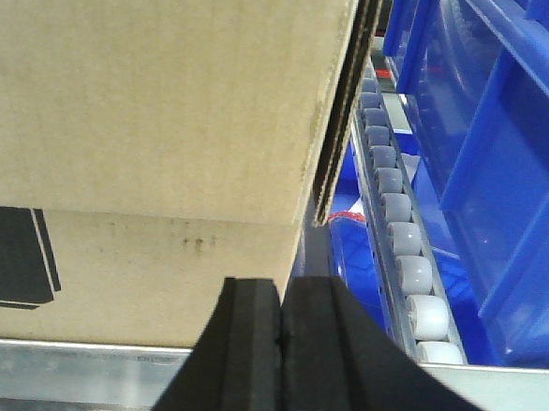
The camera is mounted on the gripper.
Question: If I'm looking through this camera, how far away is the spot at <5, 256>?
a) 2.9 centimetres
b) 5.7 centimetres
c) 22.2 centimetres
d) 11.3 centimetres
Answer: c

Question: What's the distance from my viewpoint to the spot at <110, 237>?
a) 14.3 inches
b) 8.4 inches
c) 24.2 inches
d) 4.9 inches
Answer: b

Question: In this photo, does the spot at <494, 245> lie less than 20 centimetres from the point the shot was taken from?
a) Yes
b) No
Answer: b

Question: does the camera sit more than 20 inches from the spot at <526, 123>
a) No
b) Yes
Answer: a

